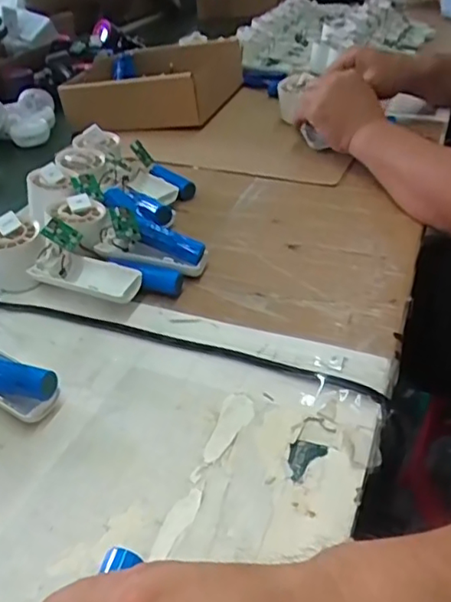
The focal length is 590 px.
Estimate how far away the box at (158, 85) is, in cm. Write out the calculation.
Opposite edges: (61, 102), (243, 78)
True size: about 30.9 cm
Apparent size = sqrt((243 - 61)^2 + (102 - 78)^2) = 184 px
Depth = focal length * true size / apparent size = 590 * 30.9 / 184 = 99.1 cm
